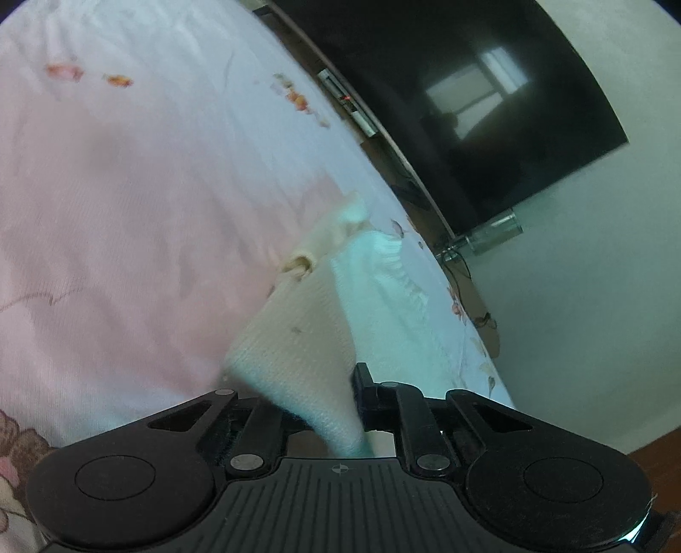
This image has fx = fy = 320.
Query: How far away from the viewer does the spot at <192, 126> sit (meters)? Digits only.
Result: 0.175
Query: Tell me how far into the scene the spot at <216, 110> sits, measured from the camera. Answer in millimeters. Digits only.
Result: 204
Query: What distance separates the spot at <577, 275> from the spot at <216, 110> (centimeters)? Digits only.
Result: 136.6
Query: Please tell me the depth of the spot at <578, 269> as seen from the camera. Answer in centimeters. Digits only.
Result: 103.8
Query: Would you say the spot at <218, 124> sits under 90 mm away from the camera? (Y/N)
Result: N
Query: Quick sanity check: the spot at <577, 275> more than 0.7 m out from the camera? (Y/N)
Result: Y
